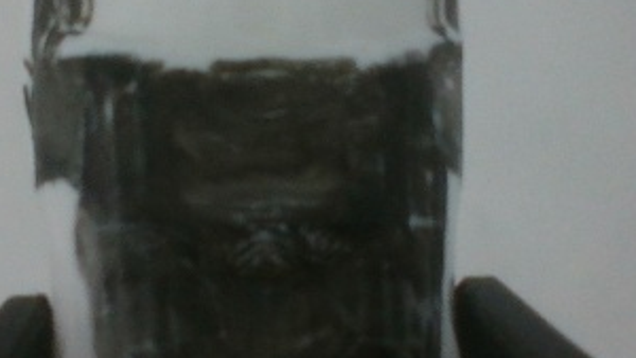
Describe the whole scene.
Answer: A blurry close-up shows a clear, glass-like object with a dark, nearly black area filling most of it. The background is plain pale grey, and a dark gripper finger shows at each lower side of the picture.
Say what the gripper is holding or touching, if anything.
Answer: A see-through object with a dark middle is between the fingers, but it isn't clear whether they are touching it.
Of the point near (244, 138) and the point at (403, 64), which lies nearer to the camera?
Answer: the point near (244, 138)
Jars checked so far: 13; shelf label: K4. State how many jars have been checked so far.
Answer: 13 jars
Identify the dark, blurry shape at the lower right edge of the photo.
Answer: It looks like one of the gripper's fingers.
